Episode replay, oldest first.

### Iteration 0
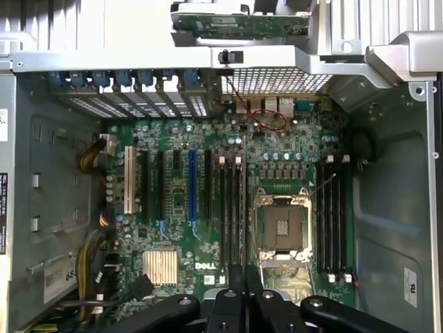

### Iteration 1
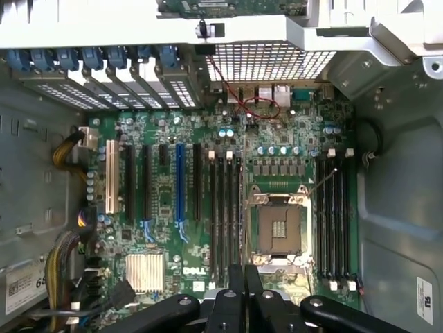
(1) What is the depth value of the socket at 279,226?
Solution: 12.7 in.
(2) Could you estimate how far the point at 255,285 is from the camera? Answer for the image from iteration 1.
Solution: 4.4 in.
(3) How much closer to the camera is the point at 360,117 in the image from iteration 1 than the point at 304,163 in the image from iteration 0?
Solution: 2.0 in.
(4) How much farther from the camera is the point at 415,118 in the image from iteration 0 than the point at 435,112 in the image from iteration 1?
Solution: 1.6 in.
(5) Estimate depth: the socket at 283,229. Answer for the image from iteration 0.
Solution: 14.0 in.
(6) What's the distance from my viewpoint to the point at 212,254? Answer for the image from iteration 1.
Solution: 12.7 in.
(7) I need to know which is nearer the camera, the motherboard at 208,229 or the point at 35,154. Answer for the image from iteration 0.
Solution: The point at 35,154.
